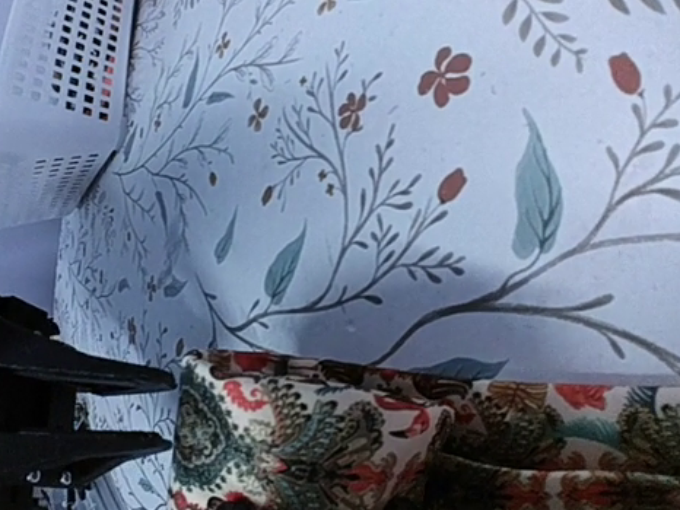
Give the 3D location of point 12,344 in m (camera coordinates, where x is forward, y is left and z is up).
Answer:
(0.168, 0.132, -0.036)

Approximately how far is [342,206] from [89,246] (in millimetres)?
345

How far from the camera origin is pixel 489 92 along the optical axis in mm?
111

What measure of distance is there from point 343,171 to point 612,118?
0.269 ft

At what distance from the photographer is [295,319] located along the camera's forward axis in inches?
6.39

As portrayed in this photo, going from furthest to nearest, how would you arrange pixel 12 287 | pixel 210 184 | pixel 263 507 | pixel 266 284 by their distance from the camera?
pixel 12 287 > pixel 210 184 > pixel 266 284 > pixel 263 507

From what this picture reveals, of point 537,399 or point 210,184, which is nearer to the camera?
point 537,399

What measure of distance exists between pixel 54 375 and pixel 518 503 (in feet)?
0.538

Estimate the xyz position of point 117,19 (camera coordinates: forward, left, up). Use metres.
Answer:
(0.345, 0.178, 0.193)

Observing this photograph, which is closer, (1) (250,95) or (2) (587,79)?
(2) (587,79)

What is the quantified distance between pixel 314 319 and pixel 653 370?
101 millimetres

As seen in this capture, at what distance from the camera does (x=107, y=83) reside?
33.1 cm

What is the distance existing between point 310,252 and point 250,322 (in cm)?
4.4

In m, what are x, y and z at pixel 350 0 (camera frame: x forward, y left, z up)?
(0.152, -0.005, 0.085)

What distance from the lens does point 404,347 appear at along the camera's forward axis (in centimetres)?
12.5

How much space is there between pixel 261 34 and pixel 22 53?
19.8 cm

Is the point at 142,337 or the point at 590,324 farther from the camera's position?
the point at 142,337

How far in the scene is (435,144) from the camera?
12.2 cm

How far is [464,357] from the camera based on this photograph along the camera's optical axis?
0.365 feet

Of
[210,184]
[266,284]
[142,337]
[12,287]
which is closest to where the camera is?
[266,284]

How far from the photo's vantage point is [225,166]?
0.688ft

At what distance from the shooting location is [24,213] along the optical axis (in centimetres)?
39.1

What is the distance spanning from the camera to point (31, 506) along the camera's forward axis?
0.175 metres
